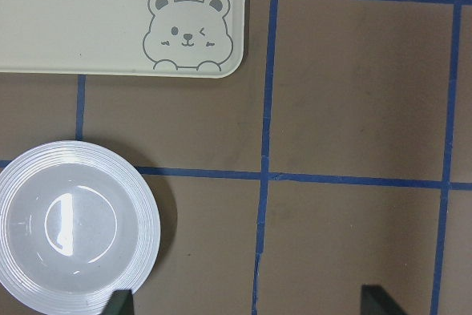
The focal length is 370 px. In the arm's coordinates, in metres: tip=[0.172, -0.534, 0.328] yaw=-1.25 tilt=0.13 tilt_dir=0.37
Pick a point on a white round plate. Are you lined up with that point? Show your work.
White round plate: at (72, 223)
Spot straight below the gripper: (229, 209)
Gap right in the picture ≈ -0.206 m
Gap up in the picture ≈ -0.013 m
Picture right, in the arm's axes = (cos(yaw), sin(yaw)) = (cos(-1.25), sin(-1.25)) = (0.315, -0.949)
Picture up, in the arm's axes = (-sin(yaw), cos(yaw)) = (0.949, 0.315)
Move = gap right × picture right + gap up × picture up = -0.206 × (0.315, -0.949) + (-0.013) × (0.949, 0.315) = (-0.077, 0.191) m
Target = tip + move = (0.172, -0.534) + (-0.077, 0.191) = (0.095, -0.343) m
Distance to move = √((-0.077)² + 0.191²) = 0.206 m
Lined up (within 0.02 m)? 0.206 ≥ 0.02, so no
